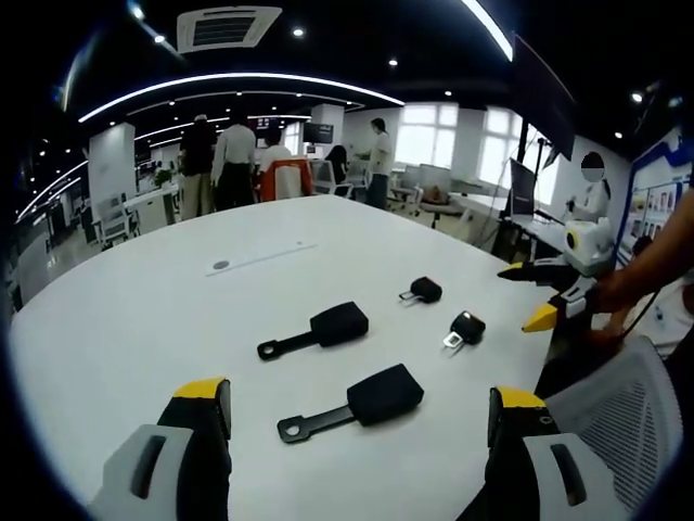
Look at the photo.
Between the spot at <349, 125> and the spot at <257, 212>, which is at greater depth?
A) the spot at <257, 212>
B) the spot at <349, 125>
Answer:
B
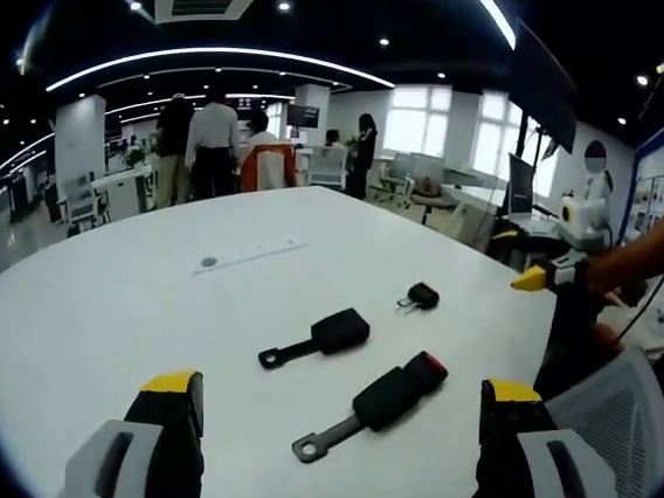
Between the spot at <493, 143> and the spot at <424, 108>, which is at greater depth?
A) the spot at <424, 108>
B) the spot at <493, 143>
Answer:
A
